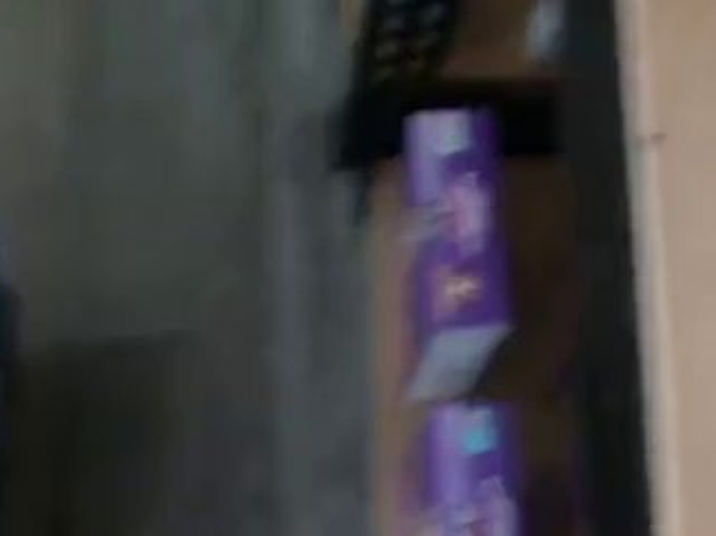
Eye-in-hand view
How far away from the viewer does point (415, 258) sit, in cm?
84 cm
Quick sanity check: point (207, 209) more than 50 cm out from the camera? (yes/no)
Yes
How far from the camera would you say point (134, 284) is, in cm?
106 cm
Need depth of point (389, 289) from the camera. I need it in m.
1.00 m
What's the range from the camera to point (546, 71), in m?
1.03 m
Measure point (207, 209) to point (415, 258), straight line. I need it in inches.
12 in
